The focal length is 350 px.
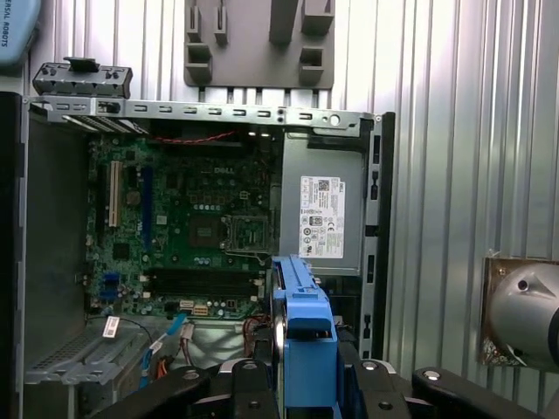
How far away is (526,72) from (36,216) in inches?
26.21

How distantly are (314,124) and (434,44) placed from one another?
1.012 feet

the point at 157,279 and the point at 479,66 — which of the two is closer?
the point at 157,279

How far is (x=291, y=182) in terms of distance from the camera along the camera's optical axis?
32.9cm

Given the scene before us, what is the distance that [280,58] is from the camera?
1.565 feet

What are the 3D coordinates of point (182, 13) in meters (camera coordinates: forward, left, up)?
(0.476, 0.135, 0.279)

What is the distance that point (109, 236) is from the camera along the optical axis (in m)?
0.46

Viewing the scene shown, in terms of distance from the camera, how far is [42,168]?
369 mm

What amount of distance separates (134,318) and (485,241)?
510 millimetres

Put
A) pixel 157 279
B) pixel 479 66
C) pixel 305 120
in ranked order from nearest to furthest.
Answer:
pixel 305 120
pixel 157 279
pixel 479 66

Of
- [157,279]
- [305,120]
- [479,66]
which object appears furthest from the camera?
[479,66]

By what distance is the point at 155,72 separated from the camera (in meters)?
0.48

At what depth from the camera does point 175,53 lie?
47.7 cm

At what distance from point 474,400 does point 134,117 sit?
31.4cm

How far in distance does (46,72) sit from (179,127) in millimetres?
153

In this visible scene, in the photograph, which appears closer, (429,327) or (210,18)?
(210,18)

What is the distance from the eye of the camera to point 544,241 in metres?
0.51

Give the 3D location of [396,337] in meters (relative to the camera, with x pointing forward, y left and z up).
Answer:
(0.500, -0.170, -0.180)

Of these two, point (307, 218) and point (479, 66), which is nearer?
point (307, 218)

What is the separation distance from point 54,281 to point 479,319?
571mm

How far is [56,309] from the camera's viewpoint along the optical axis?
40.1 centimetres

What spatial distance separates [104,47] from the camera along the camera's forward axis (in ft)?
1.55

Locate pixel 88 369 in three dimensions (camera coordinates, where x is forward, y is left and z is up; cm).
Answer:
(34.7, 19.3, -15.8)
